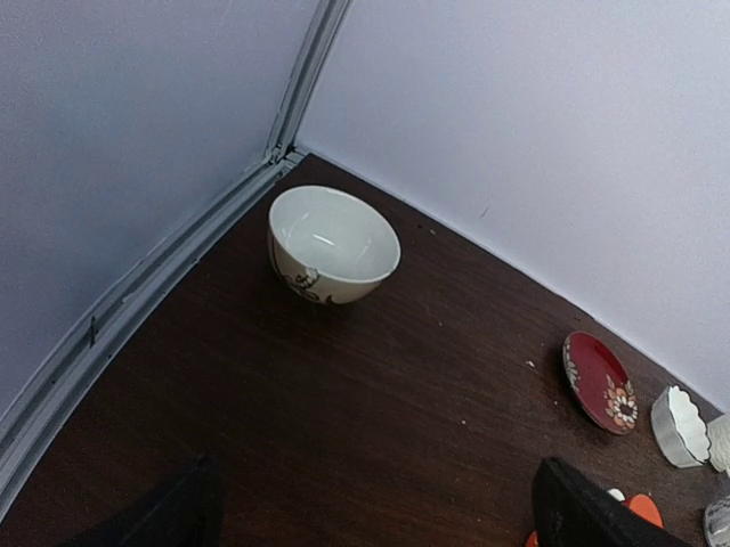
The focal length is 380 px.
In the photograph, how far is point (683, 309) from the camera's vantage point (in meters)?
0.54

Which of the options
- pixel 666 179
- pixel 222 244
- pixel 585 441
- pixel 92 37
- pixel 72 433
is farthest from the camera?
pixel 666 179

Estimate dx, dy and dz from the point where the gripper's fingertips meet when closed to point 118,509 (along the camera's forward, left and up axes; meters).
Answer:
(0.074, 0.155, -0.082)

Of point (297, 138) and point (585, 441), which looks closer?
point (585, 441)

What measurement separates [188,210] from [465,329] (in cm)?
32.6

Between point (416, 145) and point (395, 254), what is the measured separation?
0.24m

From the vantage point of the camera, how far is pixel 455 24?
39.5cm

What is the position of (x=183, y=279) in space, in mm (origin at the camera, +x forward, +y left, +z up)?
(297, 163, 5)

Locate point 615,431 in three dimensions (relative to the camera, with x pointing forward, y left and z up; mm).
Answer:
(380, -290, -177)

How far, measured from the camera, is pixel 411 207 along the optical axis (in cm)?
52.4

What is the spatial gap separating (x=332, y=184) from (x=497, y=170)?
22.9cm

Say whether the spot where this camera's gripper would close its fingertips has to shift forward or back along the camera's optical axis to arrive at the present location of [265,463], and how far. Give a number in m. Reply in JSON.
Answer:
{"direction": "forward", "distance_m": 0.138}

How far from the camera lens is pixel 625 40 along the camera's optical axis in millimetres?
346

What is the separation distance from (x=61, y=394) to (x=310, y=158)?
16.40 inches

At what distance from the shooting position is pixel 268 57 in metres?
0.36

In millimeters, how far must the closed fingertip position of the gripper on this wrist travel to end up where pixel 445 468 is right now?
222

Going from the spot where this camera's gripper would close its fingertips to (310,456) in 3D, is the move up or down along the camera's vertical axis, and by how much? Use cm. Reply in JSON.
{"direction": "down", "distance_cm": 6.7}

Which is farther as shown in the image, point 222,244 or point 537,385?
point 537,385

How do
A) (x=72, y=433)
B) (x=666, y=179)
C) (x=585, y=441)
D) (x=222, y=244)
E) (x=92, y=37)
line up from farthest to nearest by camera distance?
(x=666, y=179)
(x=585, y=441)
(x=222, y=244)
(x=72, y=433)
(x=92, y=37)

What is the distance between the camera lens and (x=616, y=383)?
45.8cm

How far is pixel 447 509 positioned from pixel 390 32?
52.4cm

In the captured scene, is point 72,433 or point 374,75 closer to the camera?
point 72,433

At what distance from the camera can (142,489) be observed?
0.18 metres

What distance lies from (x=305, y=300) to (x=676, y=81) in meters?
0.54

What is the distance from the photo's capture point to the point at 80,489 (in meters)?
0.16

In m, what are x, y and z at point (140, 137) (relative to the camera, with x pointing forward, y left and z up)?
(0.230, 0.171, 0.108)

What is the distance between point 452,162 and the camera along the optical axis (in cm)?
51.1
